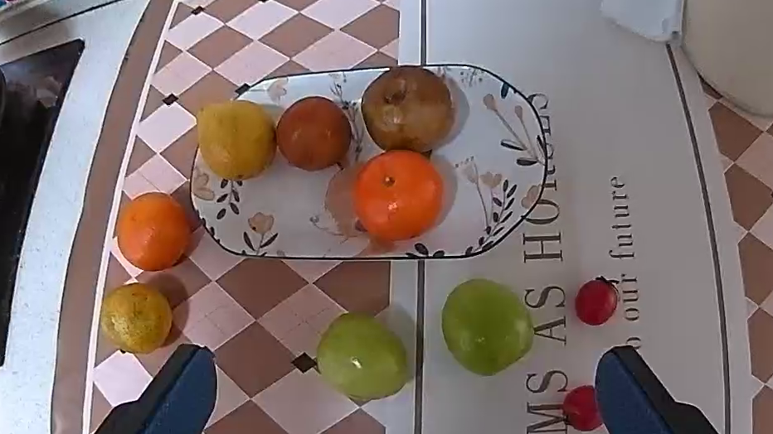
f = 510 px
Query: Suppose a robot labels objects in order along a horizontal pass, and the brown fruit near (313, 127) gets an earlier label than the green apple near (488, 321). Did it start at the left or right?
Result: left
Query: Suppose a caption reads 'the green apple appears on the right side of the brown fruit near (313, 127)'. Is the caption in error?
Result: no
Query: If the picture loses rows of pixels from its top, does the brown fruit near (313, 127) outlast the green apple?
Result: no
